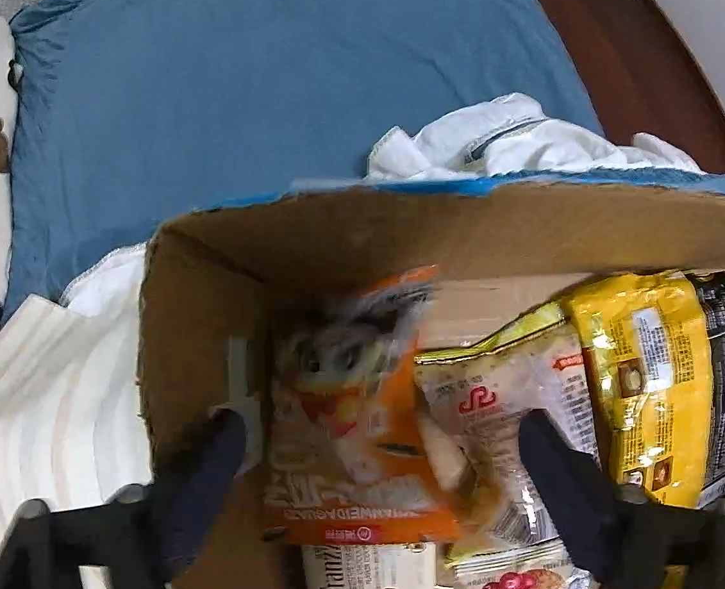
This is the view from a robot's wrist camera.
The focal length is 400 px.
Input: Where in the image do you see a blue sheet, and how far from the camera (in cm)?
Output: 262,61, 61.3 cm
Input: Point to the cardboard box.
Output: 506,234
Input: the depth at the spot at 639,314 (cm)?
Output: I'd estimate 15.3 cm.
